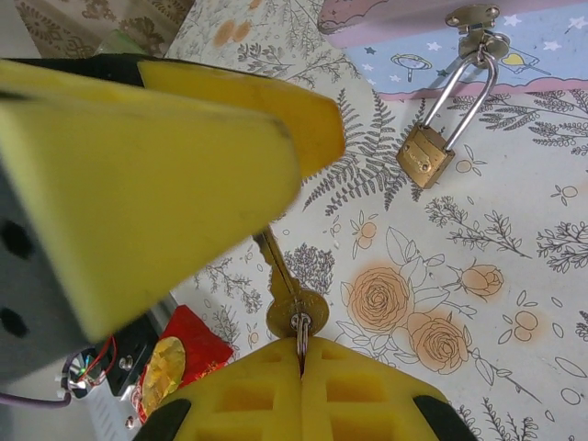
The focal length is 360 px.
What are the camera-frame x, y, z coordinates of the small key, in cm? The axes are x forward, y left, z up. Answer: [9.1, 0.1, -2.0]
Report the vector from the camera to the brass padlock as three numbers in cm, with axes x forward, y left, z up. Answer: [20.0, -7.2, 3.7]
